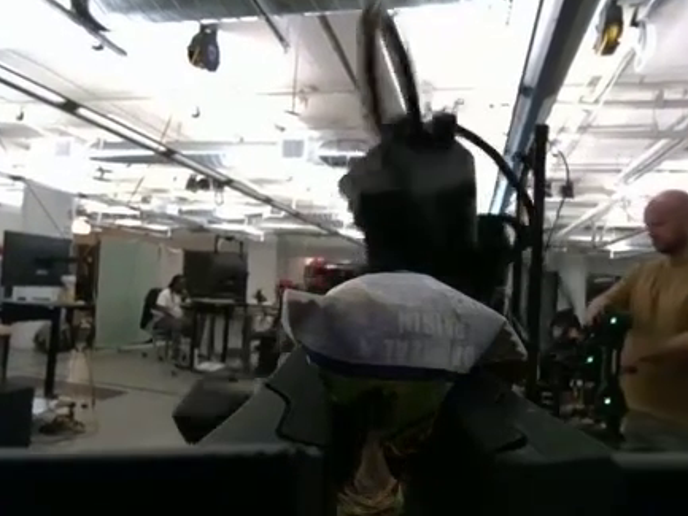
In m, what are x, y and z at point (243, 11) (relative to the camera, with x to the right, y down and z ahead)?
(-0.578, -1.419, 2.949)

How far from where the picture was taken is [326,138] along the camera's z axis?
554.2 centimetres

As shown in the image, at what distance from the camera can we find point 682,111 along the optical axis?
4491mm

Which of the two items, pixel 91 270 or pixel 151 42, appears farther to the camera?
pixel 91 270

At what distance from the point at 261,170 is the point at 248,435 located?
6013 millimetres

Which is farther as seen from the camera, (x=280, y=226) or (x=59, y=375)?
(x=280, y=226)

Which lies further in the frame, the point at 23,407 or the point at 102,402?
the point at 102,402

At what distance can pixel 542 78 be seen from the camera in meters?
3.283

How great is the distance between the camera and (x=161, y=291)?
608.8 cm

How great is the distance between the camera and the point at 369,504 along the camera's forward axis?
0.093 meters

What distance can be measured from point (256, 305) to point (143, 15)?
3.646m

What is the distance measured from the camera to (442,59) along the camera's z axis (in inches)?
149.47

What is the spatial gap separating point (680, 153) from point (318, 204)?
372.7cm

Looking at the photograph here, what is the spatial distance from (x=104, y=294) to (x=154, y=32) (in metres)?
3.297

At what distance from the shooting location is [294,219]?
6154 mm

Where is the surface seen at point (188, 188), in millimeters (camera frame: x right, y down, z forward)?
(-1817, -815, 5964)

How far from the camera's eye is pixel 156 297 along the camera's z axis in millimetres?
6095

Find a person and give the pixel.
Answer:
(674,329)
